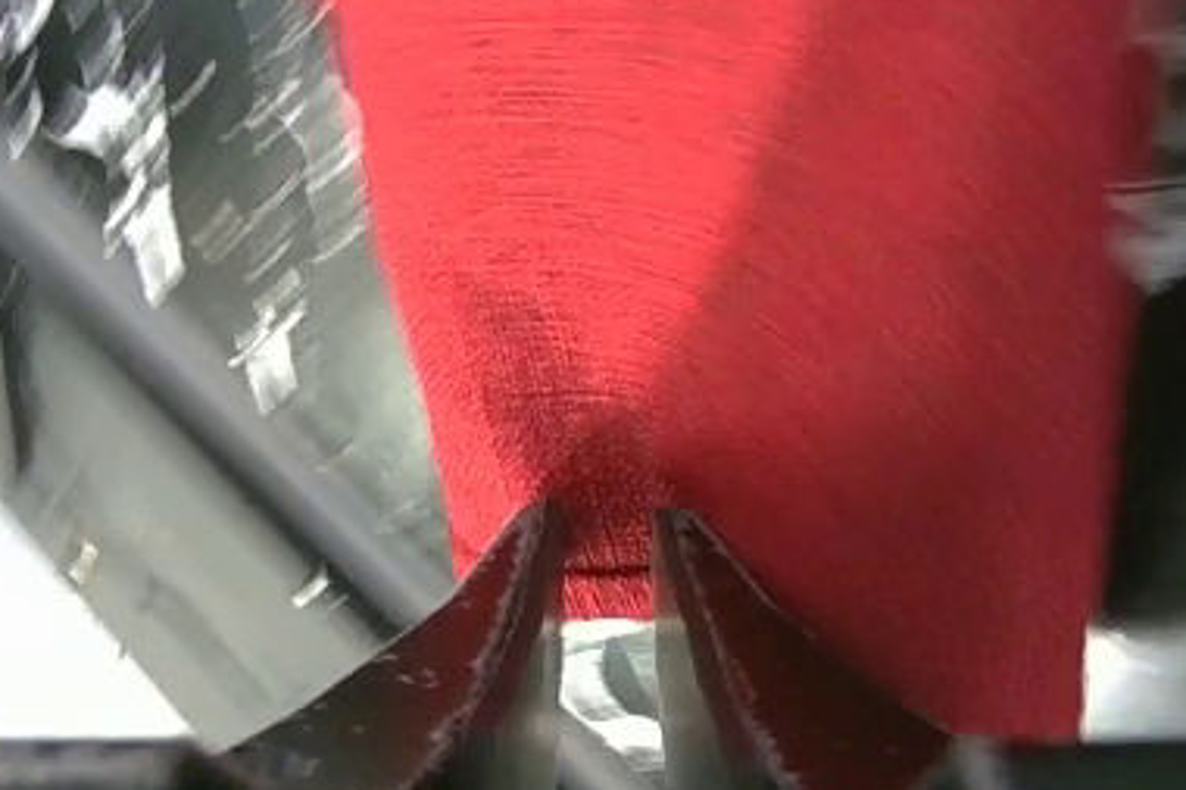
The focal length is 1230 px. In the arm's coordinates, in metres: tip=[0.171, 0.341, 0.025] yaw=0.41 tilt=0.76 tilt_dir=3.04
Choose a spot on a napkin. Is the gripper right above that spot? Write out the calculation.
Napkin: pixel (759, 79)
Where the gripper would land: (601, 530)
Offset right in the image ≈ 0.014 m
Offset up in the image ≈ 0.057 m
Image right, in the arm's axes = (cos(yaw), sin(yaw)) = (cos(0.41), sin(0.41)) = (0.917, 0.399)
Image up, in the arm's axes = (-sin(yaw), cos(yaw)) = (-0.399, 0.917)
Move = offset right × image right + offset up × image up = 0.014 × (0.917, 0.399) + 0.057 × (-0.399, 0.917) = (-0.010, 0.058) m
Target = tip + move = (0.171, 0.341) + (-0.010, 0.058) = (0.161, 0.399) m
Distance to move = √((-0.010)² + 0.058²) = 0.059 m
Lined up (within 0.02 m)? 0.059 ≥ 0.02, so no
